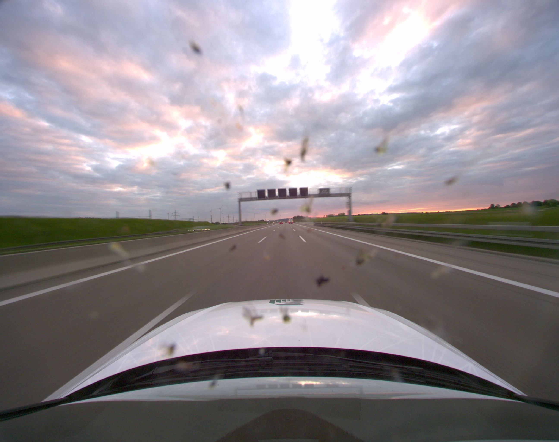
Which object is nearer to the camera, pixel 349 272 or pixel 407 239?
pixel 349 272

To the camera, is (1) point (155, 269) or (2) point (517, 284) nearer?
(2) point (517, 284)

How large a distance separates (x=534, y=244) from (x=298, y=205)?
29.9m

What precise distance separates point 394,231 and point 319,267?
12590mm

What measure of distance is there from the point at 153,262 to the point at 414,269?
9884 mm

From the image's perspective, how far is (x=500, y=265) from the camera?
22.1 ft

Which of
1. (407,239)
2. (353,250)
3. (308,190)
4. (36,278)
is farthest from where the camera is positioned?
(308,190)

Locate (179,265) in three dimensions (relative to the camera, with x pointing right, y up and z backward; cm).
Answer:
(-410, -177, -824)

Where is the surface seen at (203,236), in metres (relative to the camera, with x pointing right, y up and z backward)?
(-6.77, -1.43, -17.81)

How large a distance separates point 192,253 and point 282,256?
526 centimetres

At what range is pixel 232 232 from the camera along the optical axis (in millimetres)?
27270

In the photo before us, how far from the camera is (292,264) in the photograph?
7834 millimetres

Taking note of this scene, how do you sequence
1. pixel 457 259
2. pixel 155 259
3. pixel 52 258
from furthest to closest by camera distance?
pixel 155 259
pixel 457 259
pixel 52 258

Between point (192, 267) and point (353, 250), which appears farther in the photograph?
point (353, 250)

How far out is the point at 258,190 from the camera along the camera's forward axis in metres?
36.4

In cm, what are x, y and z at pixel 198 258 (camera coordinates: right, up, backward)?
(-393, -176, -963)

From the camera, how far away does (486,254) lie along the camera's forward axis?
354 inches

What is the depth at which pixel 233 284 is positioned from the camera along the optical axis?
5.53 metres

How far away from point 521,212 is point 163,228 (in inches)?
2273

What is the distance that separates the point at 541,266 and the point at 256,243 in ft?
46.2

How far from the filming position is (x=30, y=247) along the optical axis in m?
20.3

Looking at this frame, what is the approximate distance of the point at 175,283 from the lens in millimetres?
5692

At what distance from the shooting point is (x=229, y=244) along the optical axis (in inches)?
628
